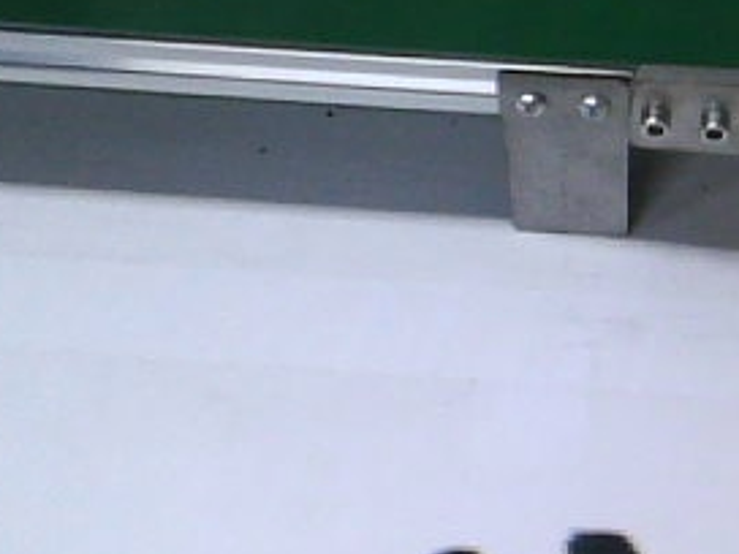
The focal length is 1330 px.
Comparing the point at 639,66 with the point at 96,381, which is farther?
the point at 96,381

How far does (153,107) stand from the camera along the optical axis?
42.7cm

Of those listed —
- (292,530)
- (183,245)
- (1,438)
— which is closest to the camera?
(292,530)

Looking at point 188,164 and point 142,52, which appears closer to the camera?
point 142,52

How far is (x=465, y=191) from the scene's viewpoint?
0.392 metres

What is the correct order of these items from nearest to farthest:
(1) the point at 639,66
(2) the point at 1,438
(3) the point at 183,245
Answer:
(1) the point at 639,66, (2) the point at 1,438, (3) the point at 183,245

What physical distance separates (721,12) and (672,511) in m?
0.125

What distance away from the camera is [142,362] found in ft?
1.238

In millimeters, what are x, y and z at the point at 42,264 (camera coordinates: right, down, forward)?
(-94, -4, 401)

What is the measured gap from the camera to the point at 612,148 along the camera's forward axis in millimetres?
339

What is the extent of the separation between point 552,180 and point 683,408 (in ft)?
0.230

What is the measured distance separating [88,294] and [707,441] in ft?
0.587

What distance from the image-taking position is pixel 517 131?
1.117 feet

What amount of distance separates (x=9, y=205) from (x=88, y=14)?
0.278ft

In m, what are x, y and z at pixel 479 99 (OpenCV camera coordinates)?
(0.028, -0.045, 0.334)

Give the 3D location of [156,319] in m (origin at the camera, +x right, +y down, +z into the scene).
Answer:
(-0.059, 0.012, 0.385)

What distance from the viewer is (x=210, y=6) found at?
1.144ft

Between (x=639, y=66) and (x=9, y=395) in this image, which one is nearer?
(x=639, y=66)

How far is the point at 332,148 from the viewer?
40.8cm

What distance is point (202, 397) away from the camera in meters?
0.369

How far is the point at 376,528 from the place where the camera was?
1.116 feet

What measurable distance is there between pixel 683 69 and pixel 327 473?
0.137 metres

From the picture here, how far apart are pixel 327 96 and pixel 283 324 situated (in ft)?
0.225
